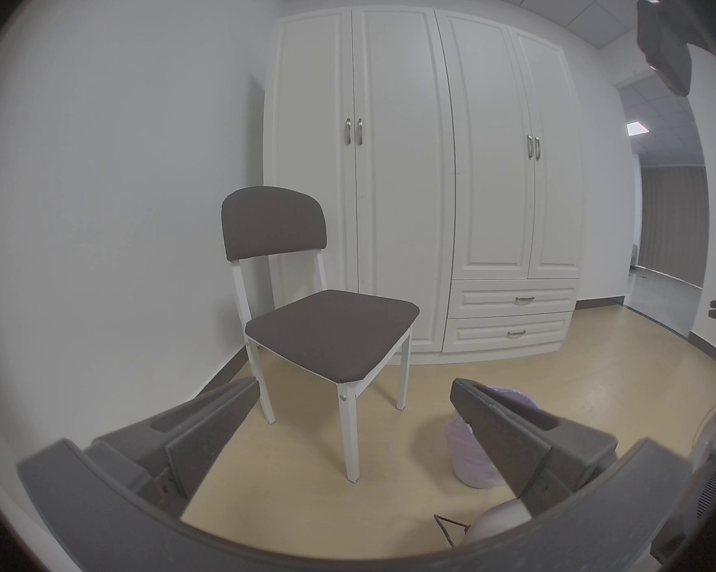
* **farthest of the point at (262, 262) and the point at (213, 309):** The point at (262, 262)
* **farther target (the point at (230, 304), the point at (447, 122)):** The point at (230, 304)
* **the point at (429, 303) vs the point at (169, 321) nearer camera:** The point at (169, 321)
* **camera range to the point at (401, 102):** 661 mm
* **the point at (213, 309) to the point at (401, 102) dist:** 1165 mm
